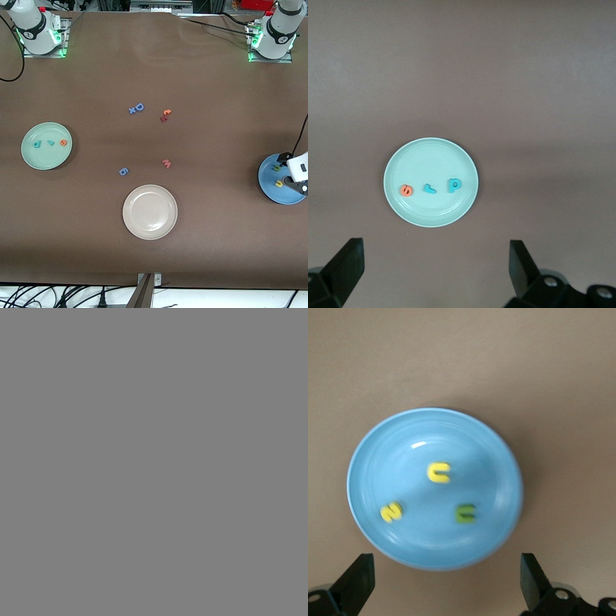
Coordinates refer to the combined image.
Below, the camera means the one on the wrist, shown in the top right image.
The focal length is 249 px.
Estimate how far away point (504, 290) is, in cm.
61.6
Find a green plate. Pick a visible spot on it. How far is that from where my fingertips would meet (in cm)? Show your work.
Where the fingertips would meet: pixel (438, 245), depth ≈ 16.4 cm
Green plate: pixel (434, 215), depth ≈ 55.5 cm
Ahead = object depth - fingertip depth = 55.5 - 16.4 = 39.1 cm
Right of the fingertips ≈ -3.5 cm
Down from the fingertips ≈ 7.5 cm
Straight-line distance = √(ahead² + right² + down²) = √(39.1² + (-3.5)² + 7.5²) = 40.0 cm
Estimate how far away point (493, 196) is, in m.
0.563
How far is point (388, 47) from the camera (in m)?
0.487
